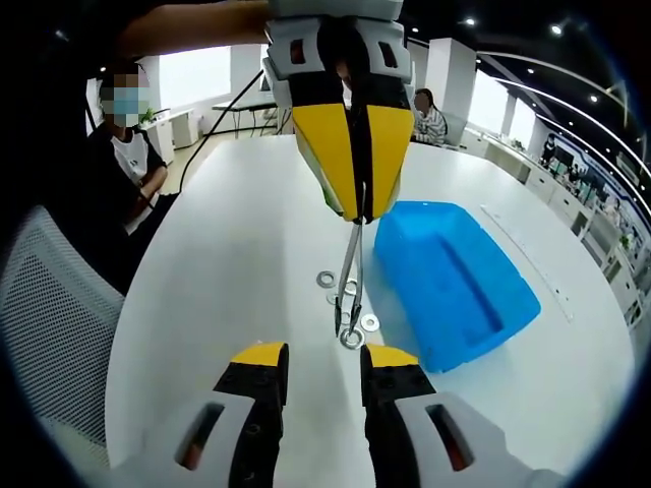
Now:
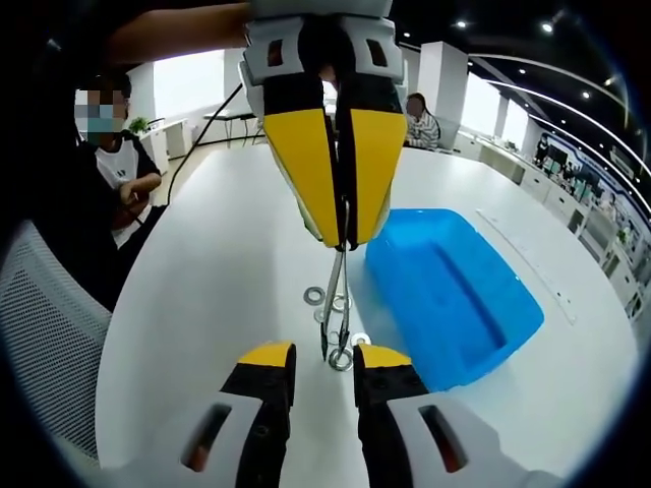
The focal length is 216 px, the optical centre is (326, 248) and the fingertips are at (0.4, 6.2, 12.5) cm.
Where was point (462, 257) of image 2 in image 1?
[465, 249]
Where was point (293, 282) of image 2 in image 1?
[303, 269]
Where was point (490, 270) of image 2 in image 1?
[491, 263]
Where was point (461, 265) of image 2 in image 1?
[464, 257]
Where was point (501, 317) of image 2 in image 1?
[500, 305]
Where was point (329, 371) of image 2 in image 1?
[340, 348]
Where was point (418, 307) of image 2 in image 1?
[424, 290]
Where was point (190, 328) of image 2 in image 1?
[202, 314]
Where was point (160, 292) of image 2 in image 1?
[171, 279]
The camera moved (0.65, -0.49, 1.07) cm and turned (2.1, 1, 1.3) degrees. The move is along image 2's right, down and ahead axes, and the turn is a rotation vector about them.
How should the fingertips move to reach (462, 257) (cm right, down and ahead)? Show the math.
In image 1: (465, 249)
Lens distortion: too large to triangulate
Estimated depth ≈ 21.0 cm
Right of the camera ≈ 15.5 cm
Down from the camera ≈ 1.0 cm
Offset = (right, down, depth) - fingertips = (15.5, 1.0, 21.0) - (0.4, 6.2, 12.5) = (15.1, -5.2, 8.5) cm
Between the fingers? no
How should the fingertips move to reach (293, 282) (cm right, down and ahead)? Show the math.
In image 1: (303, 269)
Lens distortion: small
Corrected for the turn = (303, 269) rotated by (-2.1, -1, -1.3) degrees = (300, 278)
Shift in x = 300 - 293 = 7 px, too small to triangulate
Estimated depth ≈ 19.7 cm
Right of the camera = (x - centre x) · depth / focal length = (293 - 326) · 19.7 / 216 = -3.0 cm
Down from the camera = (y - centre y) · depth / focal length = (282 - 248) · 19.7 / 216 = 3.1 cm
Offset = (right, down, depth) - fingertips = (-3.0, 3.1, 19.7) - (0.4, 6.2, 12.5) = (-3.4, -3.1, 7.2) cm
Between the fingers? no
